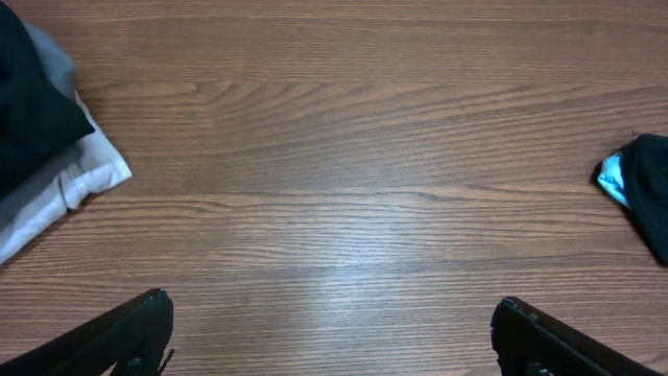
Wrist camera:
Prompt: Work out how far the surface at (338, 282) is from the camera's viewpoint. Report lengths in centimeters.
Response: 29.6 cm

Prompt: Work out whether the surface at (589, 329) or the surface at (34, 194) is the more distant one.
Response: the surface at (589, 329)

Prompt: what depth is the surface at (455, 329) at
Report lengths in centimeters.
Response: 29.2 cm

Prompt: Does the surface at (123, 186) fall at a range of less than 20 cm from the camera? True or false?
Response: false

